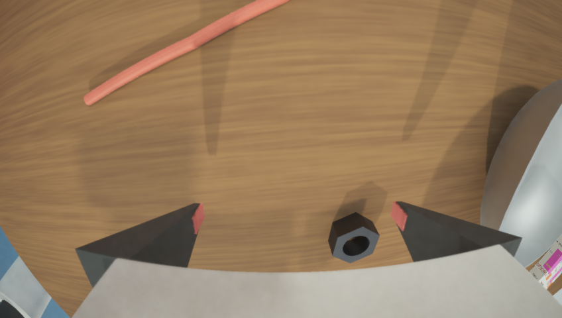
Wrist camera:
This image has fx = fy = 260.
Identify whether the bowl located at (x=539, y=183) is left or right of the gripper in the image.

Right

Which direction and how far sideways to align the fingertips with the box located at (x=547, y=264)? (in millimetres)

Right 376 millimetres

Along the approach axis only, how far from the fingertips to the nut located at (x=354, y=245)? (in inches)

Roughly 0.8 inches

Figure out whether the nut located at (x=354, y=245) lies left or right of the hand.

Right

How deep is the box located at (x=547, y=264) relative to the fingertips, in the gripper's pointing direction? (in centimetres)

Roughly 4.2 centimetres

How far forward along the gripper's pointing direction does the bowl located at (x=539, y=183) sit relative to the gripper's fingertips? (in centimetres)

Roughly 2.1 centimetres

